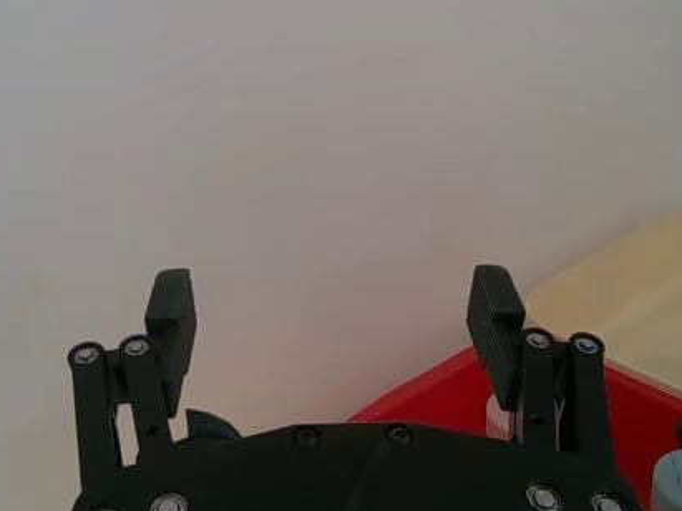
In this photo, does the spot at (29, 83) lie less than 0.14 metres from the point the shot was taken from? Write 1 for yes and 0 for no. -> 0
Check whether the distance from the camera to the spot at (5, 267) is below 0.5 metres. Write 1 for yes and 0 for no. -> 1
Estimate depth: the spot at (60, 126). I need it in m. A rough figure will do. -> Around 0.34 metres.
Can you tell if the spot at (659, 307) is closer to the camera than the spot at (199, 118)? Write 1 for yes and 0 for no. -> 0
